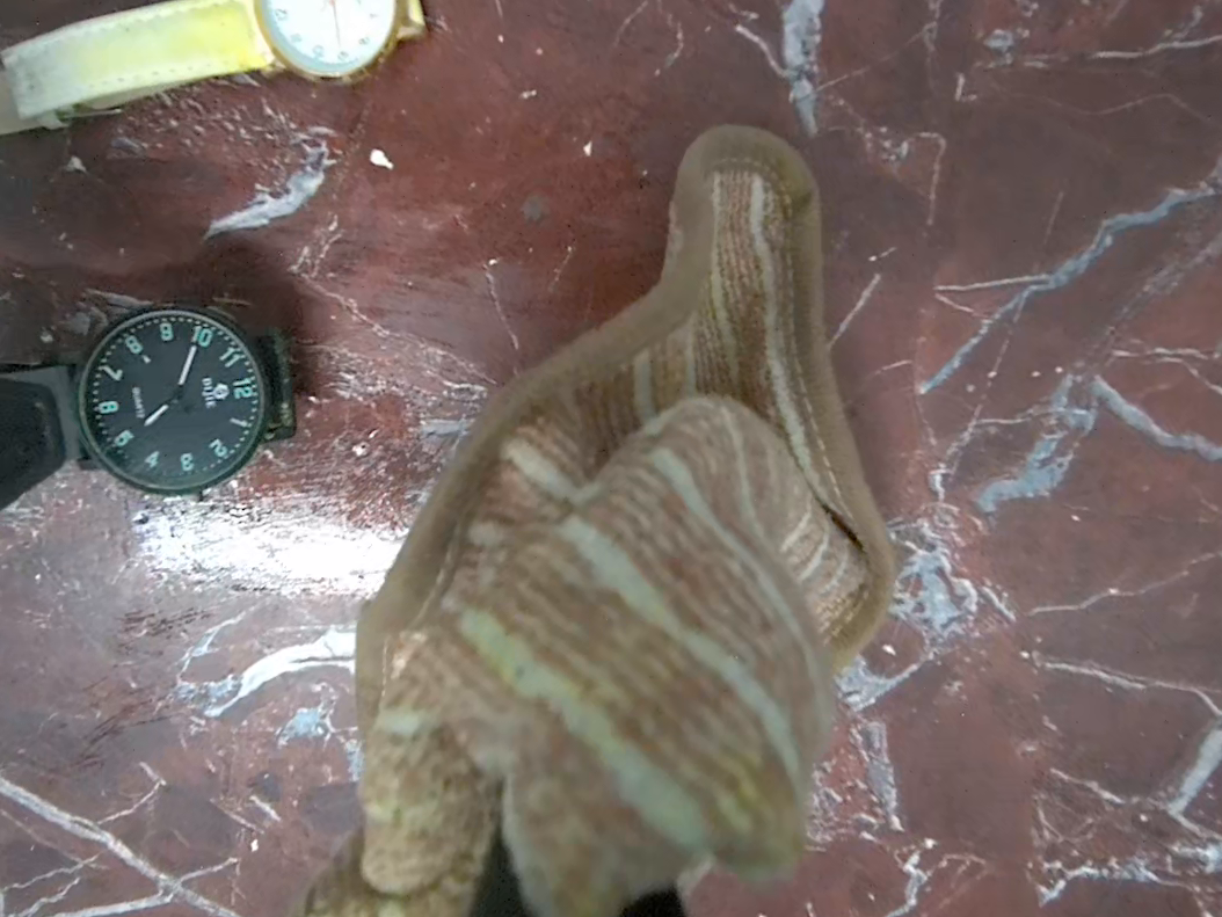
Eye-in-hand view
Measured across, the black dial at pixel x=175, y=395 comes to 1.6 in.
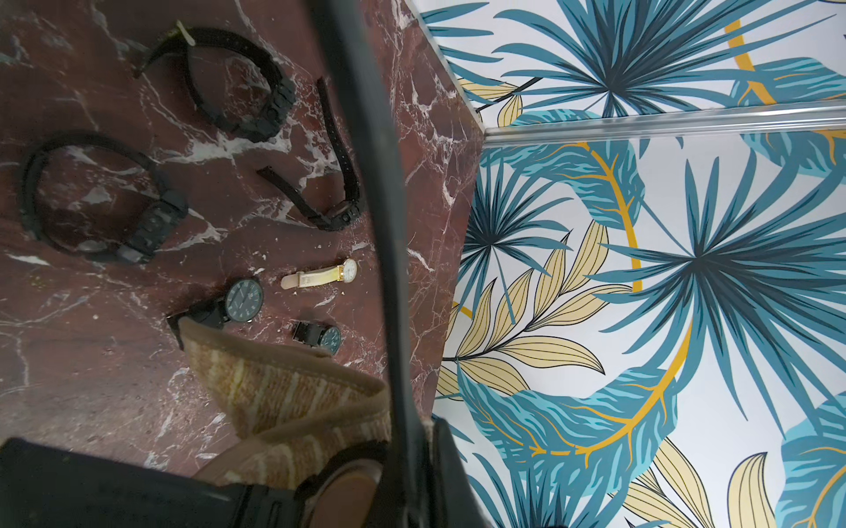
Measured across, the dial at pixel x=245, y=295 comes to 1.3 in.
